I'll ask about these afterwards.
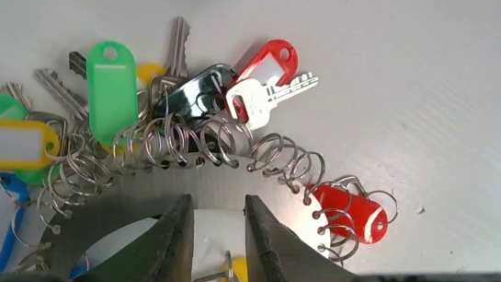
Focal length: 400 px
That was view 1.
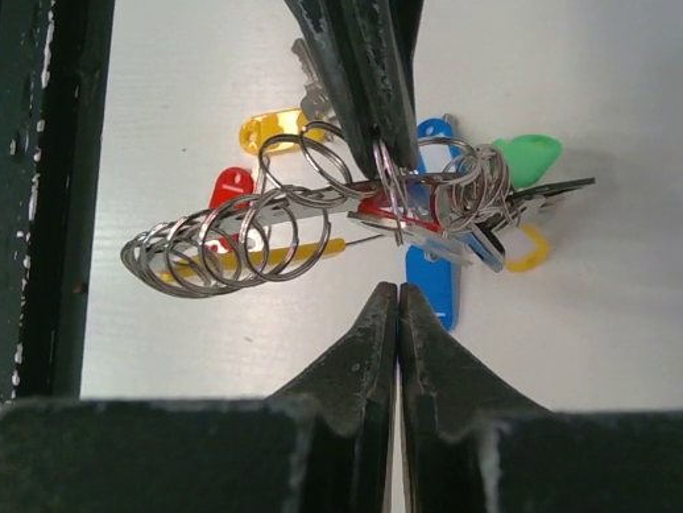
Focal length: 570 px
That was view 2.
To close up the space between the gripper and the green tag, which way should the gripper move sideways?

right

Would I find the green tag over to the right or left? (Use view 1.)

left

